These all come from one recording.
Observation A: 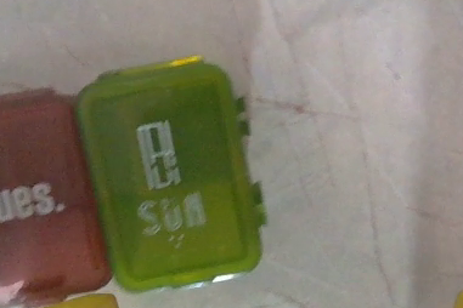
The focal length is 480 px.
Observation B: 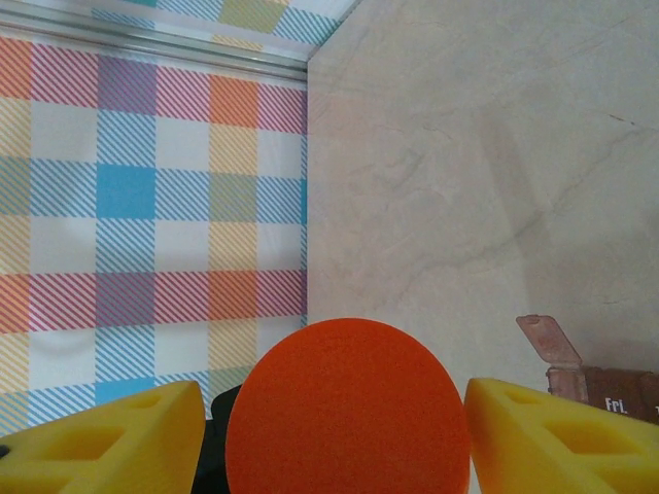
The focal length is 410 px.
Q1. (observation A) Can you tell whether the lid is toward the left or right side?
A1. left

